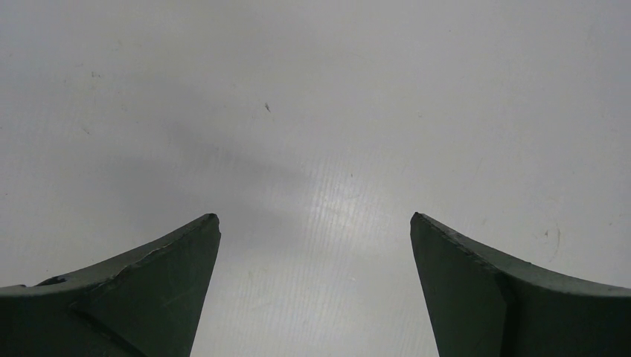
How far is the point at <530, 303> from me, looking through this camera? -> 0.066 meters.
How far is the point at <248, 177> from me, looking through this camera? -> 0.254 meters.
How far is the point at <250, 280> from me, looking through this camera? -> 0.259 meters.
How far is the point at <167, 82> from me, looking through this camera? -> 0.237 meters.
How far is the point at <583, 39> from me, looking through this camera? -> 0.325 meters.
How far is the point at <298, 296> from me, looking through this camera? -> 0.268 meters.
